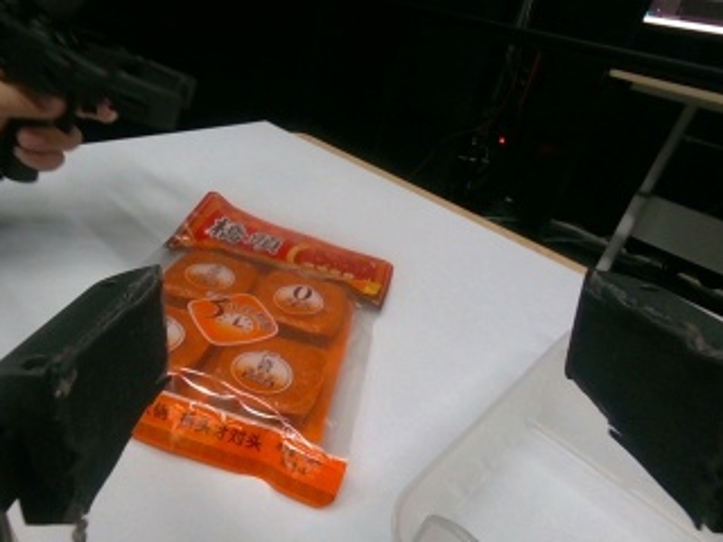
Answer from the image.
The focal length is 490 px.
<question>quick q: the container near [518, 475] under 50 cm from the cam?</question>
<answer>yes</answer>
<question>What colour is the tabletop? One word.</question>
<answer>White</answer>
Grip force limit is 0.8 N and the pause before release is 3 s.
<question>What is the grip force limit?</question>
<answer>0.8 N</answer>
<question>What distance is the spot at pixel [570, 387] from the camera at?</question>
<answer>It's 30.0 cm away.</answer>
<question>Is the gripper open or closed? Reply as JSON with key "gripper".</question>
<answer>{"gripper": "open"}</answer>
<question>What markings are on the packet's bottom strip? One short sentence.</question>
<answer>It has a line of dark Chinese characters printed on it.</answer>
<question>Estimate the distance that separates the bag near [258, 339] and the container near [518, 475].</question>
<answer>approx 16.8 cm</answer>
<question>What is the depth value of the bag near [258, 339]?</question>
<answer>Close to 29.6 cm.</answer>
